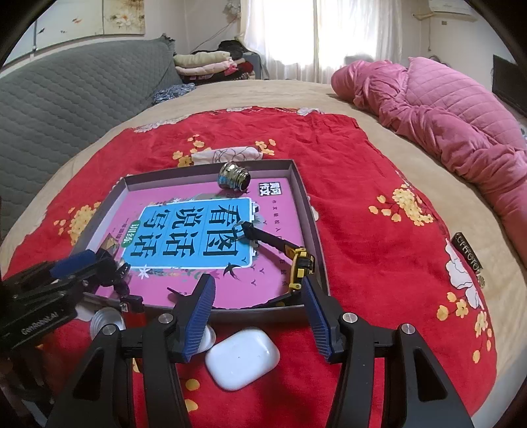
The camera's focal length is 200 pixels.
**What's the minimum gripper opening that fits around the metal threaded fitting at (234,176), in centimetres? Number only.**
4.4

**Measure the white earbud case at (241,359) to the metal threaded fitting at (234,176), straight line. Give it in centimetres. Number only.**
21.3

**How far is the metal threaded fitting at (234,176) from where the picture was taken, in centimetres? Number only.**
26.3

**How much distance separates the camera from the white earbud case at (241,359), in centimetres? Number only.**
13.4

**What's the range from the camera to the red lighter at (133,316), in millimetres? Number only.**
128

